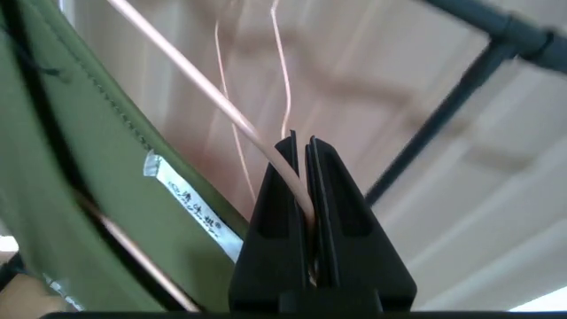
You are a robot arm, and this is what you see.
[request] Depth reading at the spot at (380, 68)?
[1] 0.265 metres
[2] 0.525 metres
[reply] [2] 0.525 metres
[request] please estimate depth for the spot at (260, 119)
[1] 0.631 metres
[2] 0.365 metres
[reply] [1] 0.631 metres
[request] Along the viewing direction, how far away is the spot at (376, 68)?
[1] 0.291 metres
[2] 1.711 metres
[3] 0.948 metres
[4] 0.525 metres
[reply] [4] 0.525 metres
[request] For this image, determine the depth of the spot at (506, 276).
[1] 0.399 metres
[2] 0.802 metres
[reply] [2] 0.802 metres
[request] Out of the spot at (521, 79) and the spot at (464, 304), which is closer in?
[1] the spot at (464, 304)
[2] the spot at (521, 79)
[reply] [2] the spot at (521, 79)
[request] Distance, the spot at (506, 276) to the spot at (260, 119)?
[1] 0.472 metres
[2] 0.273 metres
[3] 0.817 metres
[4] 1.414 metres
[reply] [3] 0.817 metres
[request] I'd like the distance from the camera to the spot at (385, 48).
[1] 0.761 metres
[2] 0.325 metres
[3] 0.497 metres
[reply] [3] 0.497 metres
